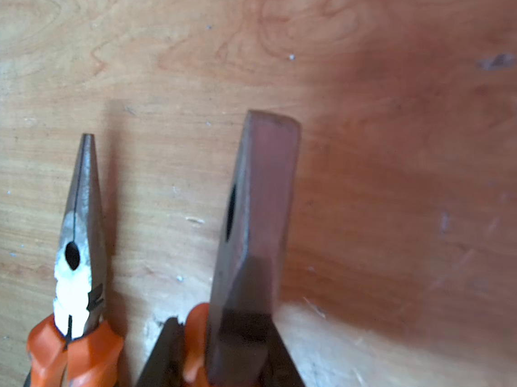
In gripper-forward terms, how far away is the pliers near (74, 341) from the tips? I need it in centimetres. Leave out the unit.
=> 1.4
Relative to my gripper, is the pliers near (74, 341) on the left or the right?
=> left
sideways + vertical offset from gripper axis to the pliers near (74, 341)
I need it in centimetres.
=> 5.7 to the left, 2.5 down
